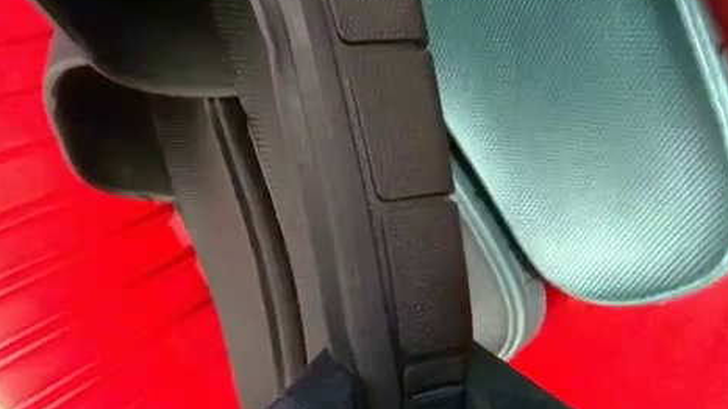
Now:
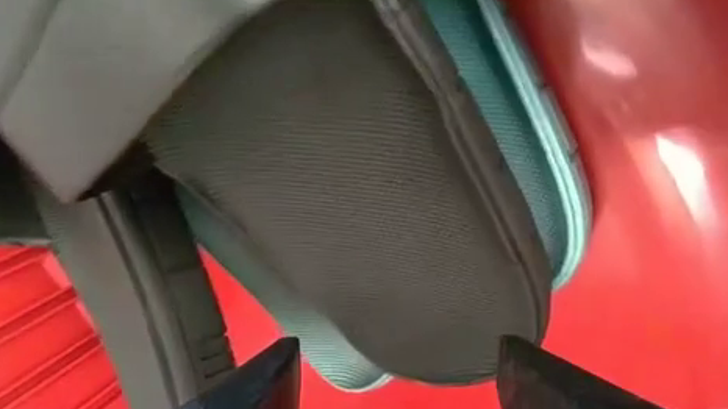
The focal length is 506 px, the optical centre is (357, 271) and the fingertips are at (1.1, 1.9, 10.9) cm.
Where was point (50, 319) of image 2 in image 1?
[167, 278]
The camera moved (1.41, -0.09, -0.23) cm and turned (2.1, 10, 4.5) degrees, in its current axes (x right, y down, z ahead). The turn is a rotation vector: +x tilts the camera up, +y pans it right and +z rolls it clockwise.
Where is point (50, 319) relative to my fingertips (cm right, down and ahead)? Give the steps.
Same point in image 1: (167, 278)
Lens distortion: small, but the shift is too small to rely on once the turn is undone
Estimated depth ≈ 29.1 cm
Right of the camera ≈ -17.9 cm
Down from the camera ≈ 2.8 cm
Offset = (right, down, depth) − fingertips = (-17.9, 2.8, 29.1) − (1.1, 1.9, 10.9) = (-19.0, 0.9, 18.2) cm
Between the fingers? no
